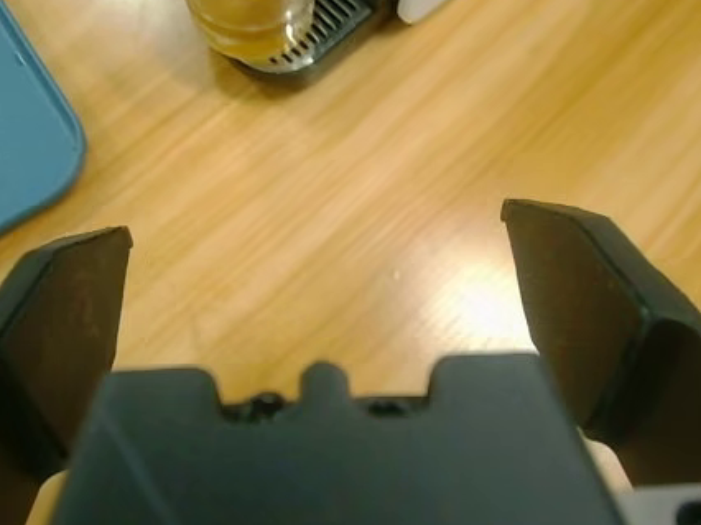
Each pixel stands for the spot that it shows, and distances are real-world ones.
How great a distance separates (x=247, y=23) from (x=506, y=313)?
191 mm

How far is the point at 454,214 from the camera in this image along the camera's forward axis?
26.9cm

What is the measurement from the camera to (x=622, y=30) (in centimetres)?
31.2

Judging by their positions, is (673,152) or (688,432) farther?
(673,152)

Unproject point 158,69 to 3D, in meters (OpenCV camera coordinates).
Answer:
(-0.109, -0.110, 0.271)

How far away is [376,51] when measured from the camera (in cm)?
28.9

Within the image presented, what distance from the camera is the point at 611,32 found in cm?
31.1

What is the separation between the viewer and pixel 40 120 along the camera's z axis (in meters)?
0.253

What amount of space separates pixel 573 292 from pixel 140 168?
229mm

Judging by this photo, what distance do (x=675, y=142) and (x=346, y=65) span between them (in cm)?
19.5

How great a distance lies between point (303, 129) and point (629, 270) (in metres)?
0.215

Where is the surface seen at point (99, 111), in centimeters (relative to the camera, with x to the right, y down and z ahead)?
(-13.9, -8.4, 26.1)

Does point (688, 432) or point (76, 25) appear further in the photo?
point (76, 25)

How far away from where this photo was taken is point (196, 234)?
0.250 metres

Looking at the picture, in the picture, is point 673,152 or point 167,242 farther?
point 673,152

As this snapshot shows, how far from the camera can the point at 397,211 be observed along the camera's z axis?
0.266 metres

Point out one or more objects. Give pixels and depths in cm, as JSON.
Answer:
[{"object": "coffee", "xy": [242, 0], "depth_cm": 21.2}]

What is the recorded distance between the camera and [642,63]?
30.8 centimetres
